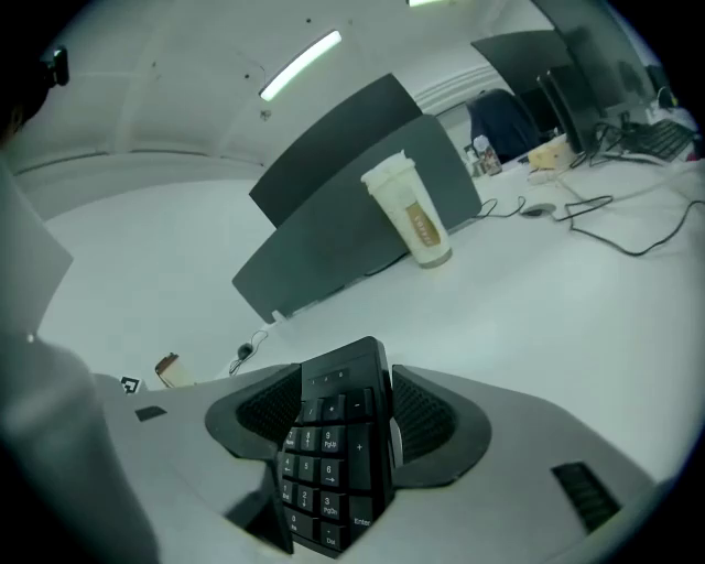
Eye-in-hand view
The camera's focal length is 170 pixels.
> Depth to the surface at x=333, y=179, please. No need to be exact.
That's 34 centimeters.
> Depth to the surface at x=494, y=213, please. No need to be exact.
That's 28 centimeters.
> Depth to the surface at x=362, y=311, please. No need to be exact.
That's 31 centimeters.
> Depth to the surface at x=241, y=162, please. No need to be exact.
That's 236 centimeters.
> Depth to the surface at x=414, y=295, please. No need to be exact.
That's 25 centimeters.
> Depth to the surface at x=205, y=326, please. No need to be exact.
That's 103 centimeters.
